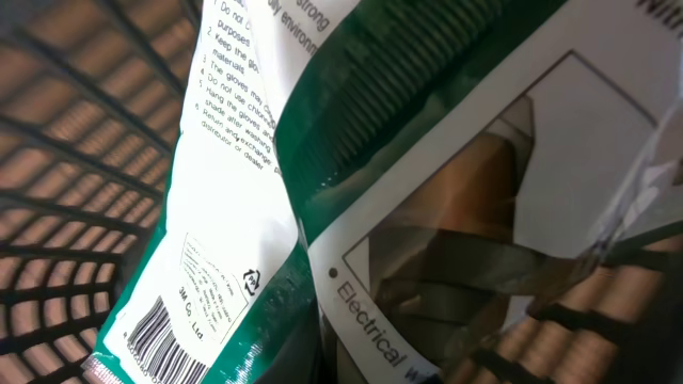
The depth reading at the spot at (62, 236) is 23.7 centimeters.
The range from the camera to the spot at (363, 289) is 6.9 centimeters.
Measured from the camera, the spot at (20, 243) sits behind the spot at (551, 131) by 15.2 centimeters.
